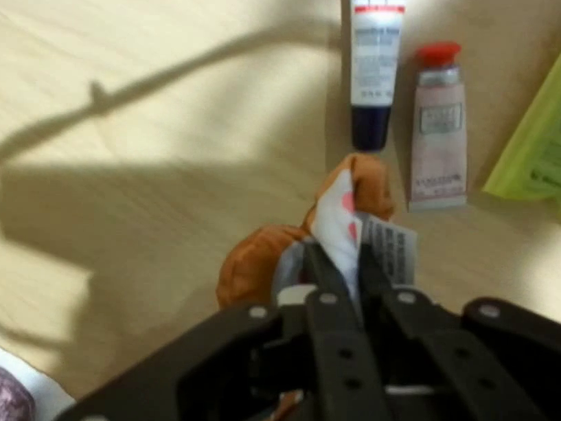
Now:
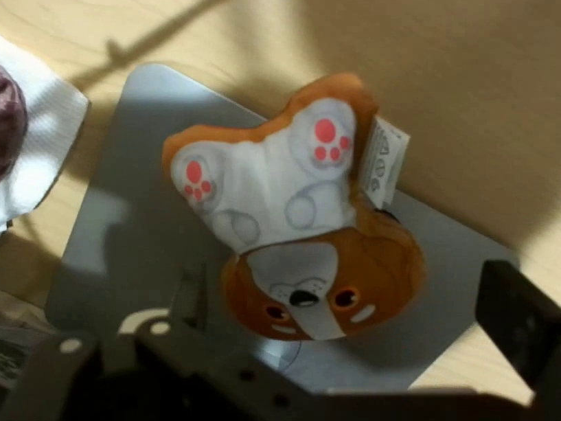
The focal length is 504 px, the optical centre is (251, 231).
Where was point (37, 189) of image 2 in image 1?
out of view
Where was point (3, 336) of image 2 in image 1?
out of view
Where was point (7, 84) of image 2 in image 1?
[23, 403]
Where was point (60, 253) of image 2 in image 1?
out of view
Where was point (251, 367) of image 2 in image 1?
on the gripper
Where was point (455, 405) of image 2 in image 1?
on the gripper
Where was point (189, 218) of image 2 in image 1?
out of view
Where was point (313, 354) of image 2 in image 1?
out of view
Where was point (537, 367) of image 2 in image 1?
on the gripper
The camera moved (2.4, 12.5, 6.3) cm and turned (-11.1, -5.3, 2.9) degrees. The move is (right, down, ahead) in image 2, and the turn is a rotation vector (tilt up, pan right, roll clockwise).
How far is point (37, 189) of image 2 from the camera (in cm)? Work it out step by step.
Match in image 1: out of view, so can't triangulate
Depth by eye: about 29.8 cm
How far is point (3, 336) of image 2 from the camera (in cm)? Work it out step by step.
Match in image 1: out of view, so can't triangulate
Depth by eye: about 32.9 cm
